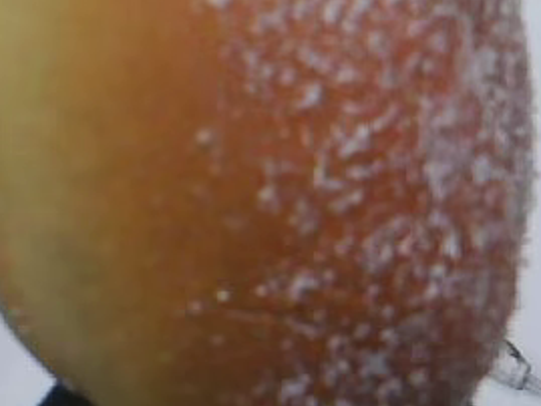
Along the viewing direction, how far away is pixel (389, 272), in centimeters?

Close to 8.3 cm.

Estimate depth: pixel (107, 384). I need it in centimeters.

Depth: 9.4 cm.

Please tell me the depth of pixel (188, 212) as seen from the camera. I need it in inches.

3.2 in or so.

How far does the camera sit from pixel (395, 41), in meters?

Roughly 0.079 m.

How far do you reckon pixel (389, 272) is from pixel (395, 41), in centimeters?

That's roughly 1.9 cm.

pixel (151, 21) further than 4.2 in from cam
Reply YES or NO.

NO

